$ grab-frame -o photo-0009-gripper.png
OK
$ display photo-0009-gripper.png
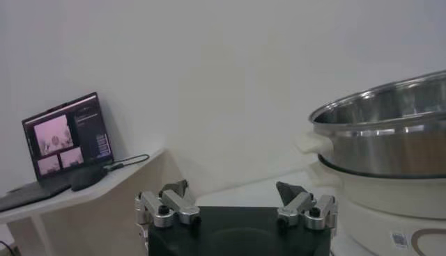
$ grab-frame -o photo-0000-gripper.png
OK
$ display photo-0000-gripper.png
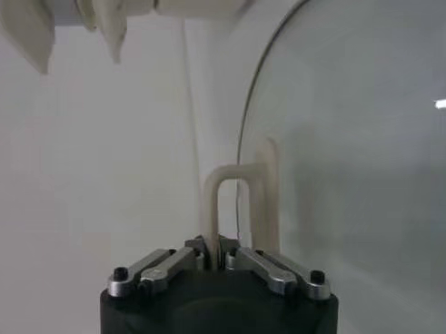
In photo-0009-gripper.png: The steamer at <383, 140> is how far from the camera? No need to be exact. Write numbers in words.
Twenty-eight centimetres

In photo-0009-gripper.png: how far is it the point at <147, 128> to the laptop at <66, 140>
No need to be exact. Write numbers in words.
Thirty-three centimetres

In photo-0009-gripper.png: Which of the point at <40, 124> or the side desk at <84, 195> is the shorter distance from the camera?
The side desk at <84, 195>

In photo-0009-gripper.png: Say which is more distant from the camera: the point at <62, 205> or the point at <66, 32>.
The point at <66, 32>

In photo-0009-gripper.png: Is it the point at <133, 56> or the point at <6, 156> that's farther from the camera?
The point at <6, 156>

